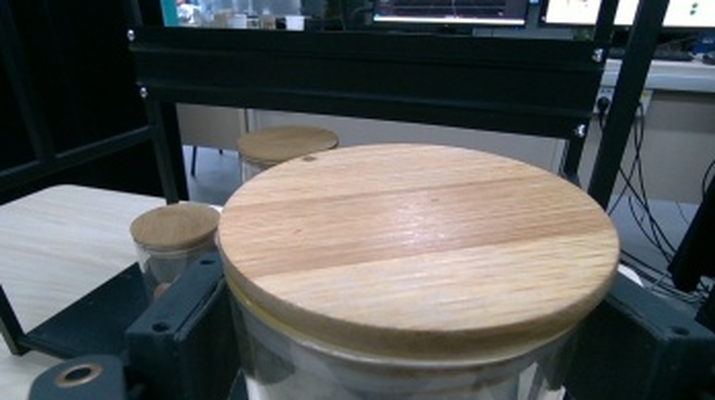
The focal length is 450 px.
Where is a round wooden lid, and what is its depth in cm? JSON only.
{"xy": [416, 253], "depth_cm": 6.5}
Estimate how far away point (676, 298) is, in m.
1.51
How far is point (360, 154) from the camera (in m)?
0.10
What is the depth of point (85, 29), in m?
1.37
